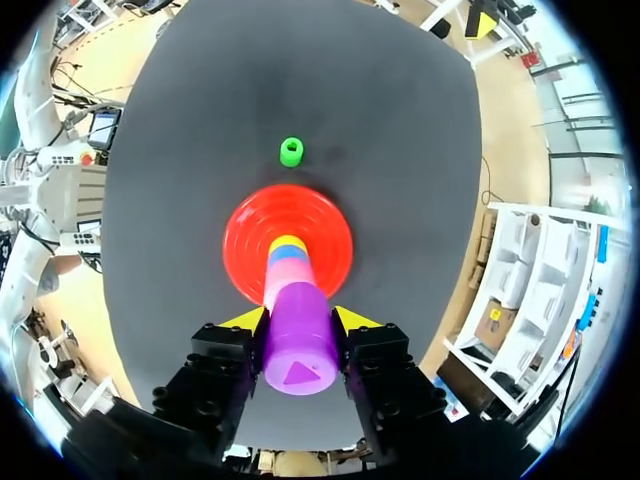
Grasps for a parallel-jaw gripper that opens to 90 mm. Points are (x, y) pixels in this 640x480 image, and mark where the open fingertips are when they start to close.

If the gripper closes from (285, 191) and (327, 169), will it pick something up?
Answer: No

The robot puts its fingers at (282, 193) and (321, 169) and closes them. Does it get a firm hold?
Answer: No

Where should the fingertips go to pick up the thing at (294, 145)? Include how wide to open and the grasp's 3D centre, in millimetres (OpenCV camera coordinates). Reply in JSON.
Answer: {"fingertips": [[273, 154], [309, 155]], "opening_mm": 44, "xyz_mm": [-20, -96, 245]}

